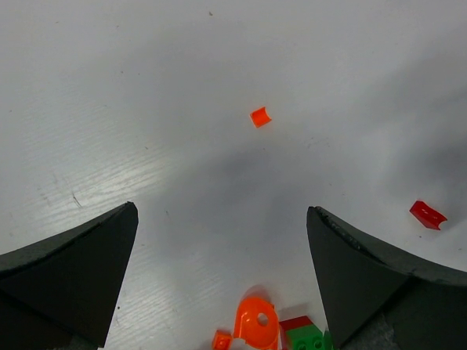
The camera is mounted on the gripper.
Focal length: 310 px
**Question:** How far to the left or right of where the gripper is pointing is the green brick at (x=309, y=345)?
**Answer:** Right: 78 millimeters.

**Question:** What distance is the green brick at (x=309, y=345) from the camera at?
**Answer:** 286 millimeters.

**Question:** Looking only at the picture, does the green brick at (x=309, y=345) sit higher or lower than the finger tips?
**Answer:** Lower.

